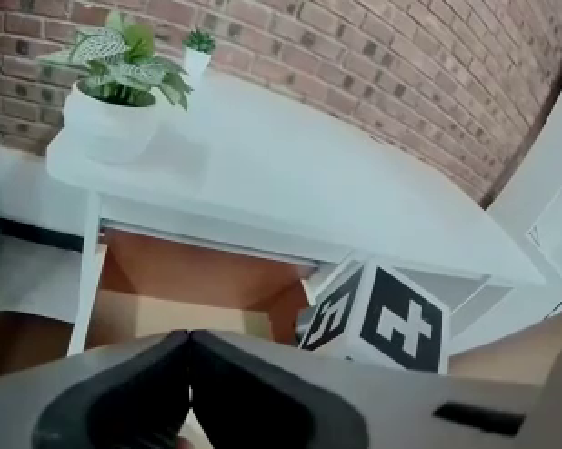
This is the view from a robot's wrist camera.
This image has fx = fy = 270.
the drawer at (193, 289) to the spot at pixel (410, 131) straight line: 984 millimeters.
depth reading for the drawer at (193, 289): 372 millimeters.
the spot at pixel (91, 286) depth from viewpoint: 229 millimeters.
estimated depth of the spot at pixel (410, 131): 1016 millimeters.
